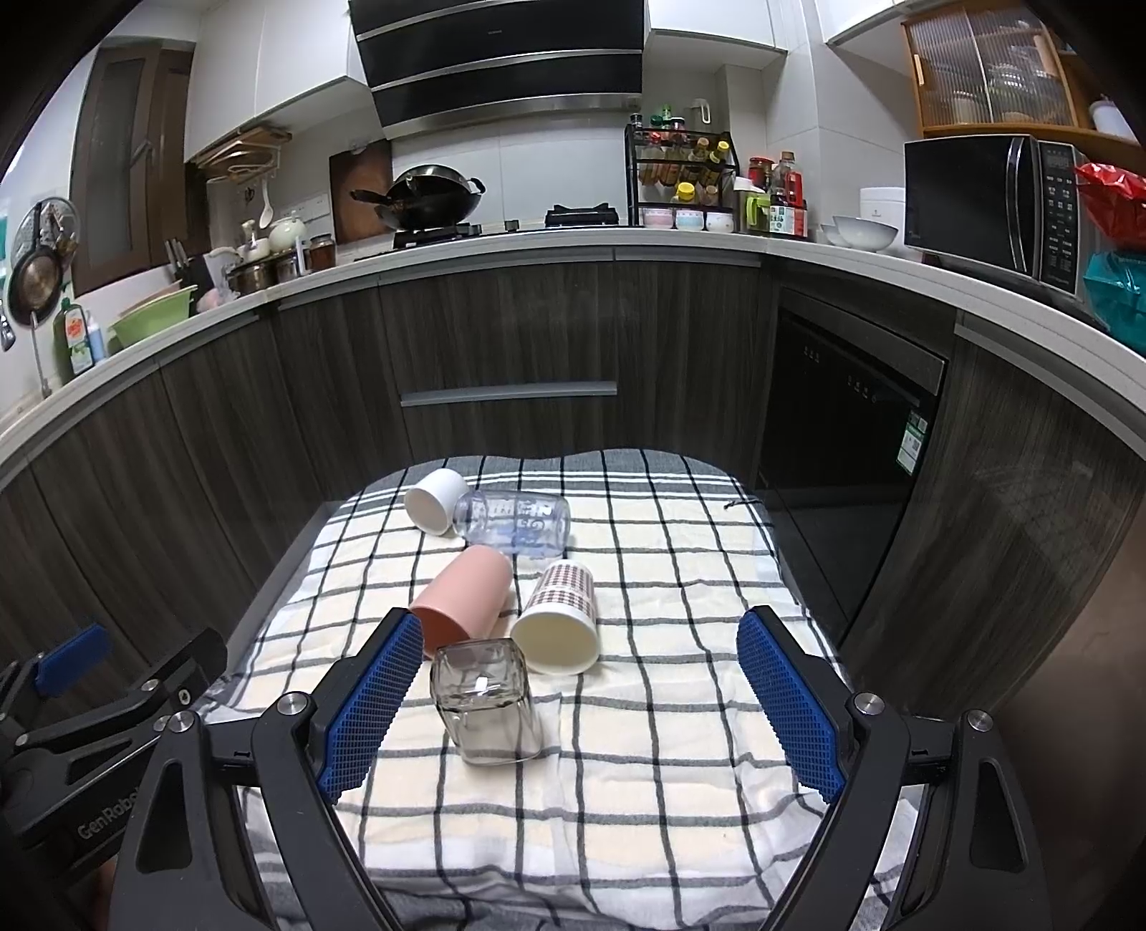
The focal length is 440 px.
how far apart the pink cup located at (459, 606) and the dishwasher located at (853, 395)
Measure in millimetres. 692 mm
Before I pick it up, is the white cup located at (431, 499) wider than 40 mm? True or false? True
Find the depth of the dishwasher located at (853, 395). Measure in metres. 0.64 m
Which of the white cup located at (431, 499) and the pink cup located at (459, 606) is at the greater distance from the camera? The white cup
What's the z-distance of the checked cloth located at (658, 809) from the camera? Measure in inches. 10 in
